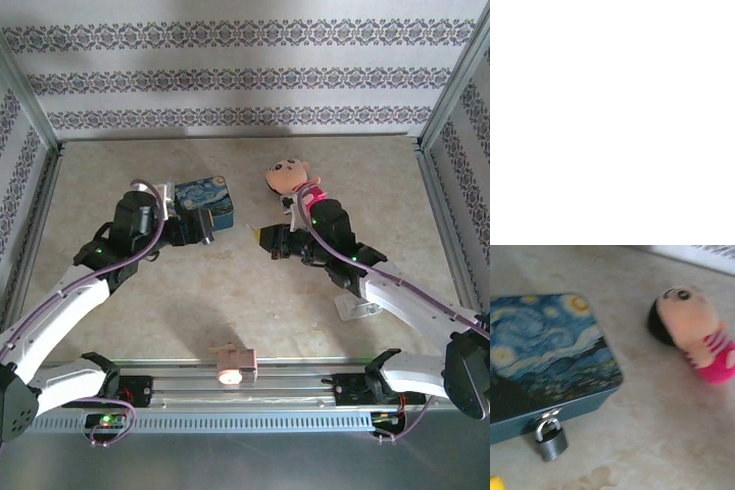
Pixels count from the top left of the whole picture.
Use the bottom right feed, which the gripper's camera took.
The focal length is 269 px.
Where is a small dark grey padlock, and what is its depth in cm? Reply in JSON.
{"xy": [552, 442], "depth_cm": 28.1}
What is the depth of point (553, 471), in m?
0.294
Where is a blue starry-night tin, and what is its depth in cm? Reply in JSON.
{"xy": [507, 365], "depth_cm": 24.4}
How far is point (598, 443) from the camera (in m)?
0.332
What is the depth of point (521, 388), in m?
0.241
